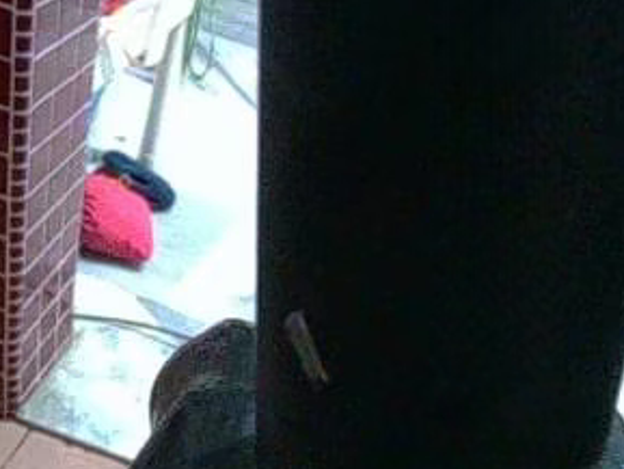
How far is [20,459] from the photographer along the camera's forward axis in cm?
102.0

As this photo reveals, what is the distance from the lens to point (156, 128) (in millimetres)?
1485

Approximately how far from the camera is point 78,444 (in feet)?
3.464

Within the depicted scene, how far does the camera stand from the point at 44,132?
2.988 feet

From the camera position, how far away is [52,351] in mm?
1128
